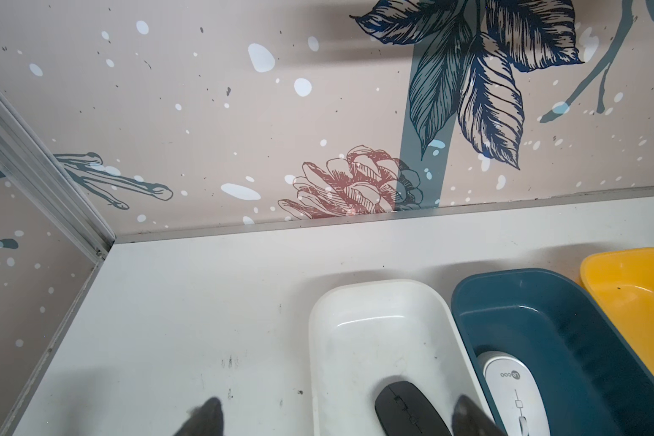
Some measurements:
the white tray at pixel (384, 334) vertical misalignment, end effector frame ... Down by 177 millimetres
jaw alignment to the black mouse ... Right by 81 millimetres and down by 193 millimetres
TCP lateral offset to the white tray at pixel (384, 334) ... Right by 64 millimetres
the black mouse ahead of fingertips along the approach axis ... 109 millimetres
